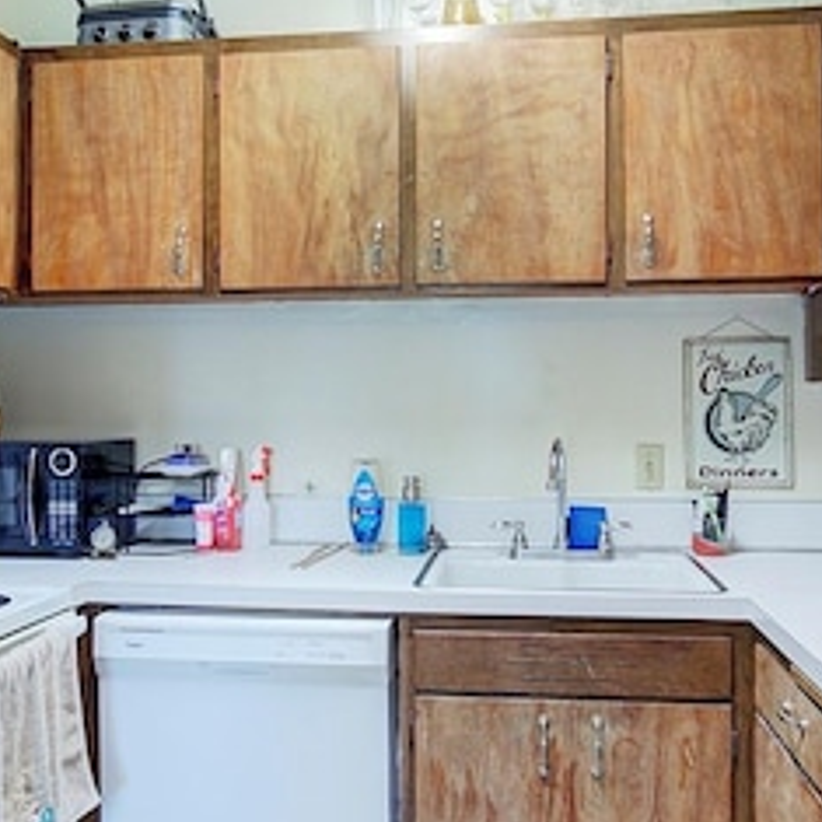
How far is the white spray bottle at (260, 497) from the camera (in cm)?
230.5
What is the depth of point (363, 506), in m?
2.19
